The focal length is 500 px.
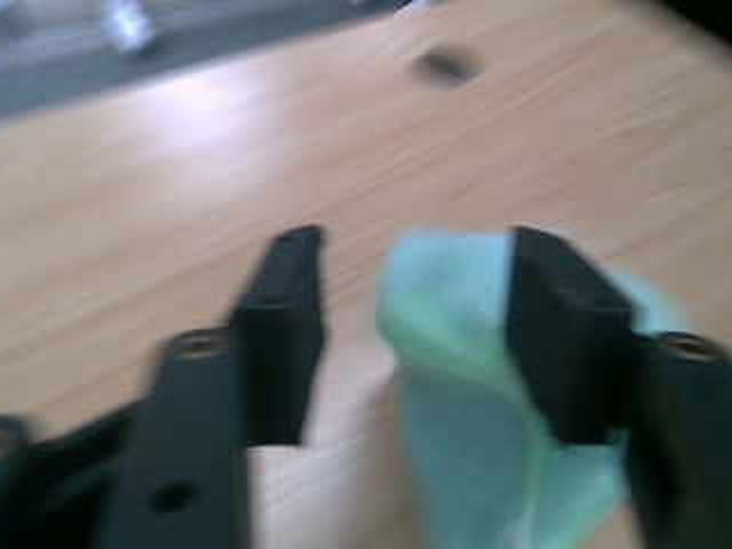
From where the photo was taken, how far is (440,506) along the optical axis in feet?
0.672

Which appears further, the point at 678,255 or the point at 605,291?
the point at 678,255

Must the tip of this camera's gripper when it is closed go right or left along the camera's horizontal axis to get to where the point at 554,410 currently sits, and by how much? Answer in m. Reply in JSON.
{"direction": "right", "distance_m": 0.018}

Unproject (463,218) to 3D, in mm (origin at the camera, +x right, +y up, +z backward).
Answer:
(61, 35, -307)

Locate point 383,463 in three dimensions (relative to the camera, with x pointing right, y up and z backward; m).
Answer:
(0.008, -0.084, -0.220)

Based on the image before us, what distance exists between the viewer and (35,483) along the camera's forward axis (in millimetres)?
62

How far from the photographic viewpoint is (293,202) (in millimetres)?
303

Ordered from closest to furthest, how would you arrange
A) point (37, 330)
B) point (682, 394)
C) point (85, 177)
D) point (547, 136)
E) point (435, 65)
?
point (682, 394)
point (37, 330)
point (85, 177)
point (547, 136)
point (435, 65)

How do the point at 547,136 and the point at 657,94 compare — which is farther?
the point at 657,94

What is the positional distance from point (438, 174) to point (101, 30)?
156.5 centimetres

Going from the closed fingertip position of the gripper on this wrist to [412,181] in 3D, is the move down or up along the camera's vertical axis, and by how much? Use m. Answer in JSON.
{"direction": "up", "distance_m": 0.062}

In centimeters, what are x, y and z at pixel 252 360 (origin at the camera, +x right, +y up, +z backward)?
(-1.9, -1.4, -8.4)

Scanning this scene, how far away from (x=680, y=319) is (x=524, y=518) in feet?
0.508

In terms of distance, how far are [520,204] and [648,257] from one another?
85mm

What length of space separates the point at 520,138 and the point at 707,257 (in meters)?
0.146

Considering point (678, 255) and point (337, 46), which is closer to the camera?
point (678, 255)

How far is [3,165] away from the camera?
0.992 ft

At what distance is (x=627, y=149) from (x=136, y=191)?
33.9 centimetres

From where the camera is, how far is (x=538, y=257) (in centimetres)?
9.1

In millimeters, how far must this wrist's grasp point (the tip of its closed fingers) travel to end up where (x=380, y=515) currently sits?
139

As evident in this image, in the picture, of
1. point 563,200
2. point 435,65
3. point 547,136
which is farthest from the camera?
point 435,65

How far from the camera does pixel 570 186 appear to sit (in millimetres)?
331

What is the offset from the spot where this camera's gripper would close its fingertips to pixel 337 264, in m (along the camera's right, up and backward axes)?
(-0.030, 0.008, -0.169)

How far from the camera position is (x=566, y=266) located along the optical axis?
8.7cm

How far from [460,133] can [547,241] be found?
0.274 metres

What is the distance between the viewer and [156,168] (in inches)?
12.24

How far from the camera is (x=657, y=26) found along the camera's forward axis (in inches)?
18.57
